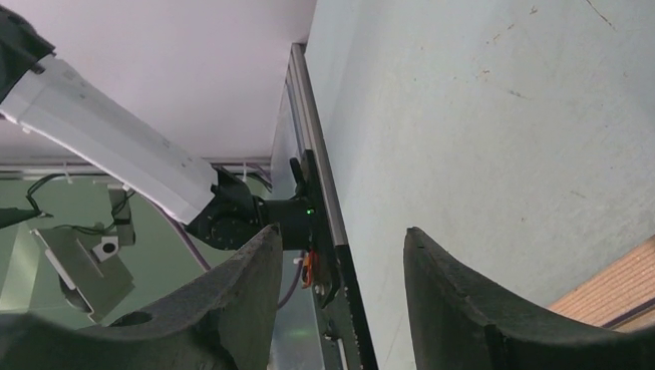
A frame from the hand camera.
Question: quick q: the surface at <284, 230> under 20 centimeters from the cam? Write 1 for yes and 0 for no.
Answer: 0

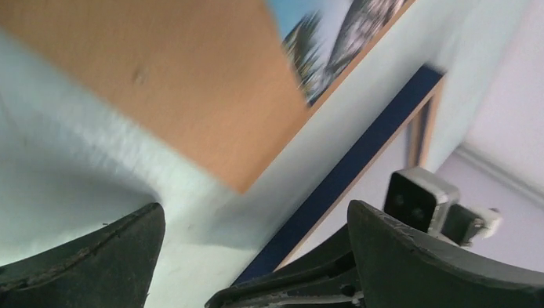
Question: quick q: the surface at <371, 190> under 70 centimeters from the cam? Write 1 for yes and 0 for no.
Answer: 1

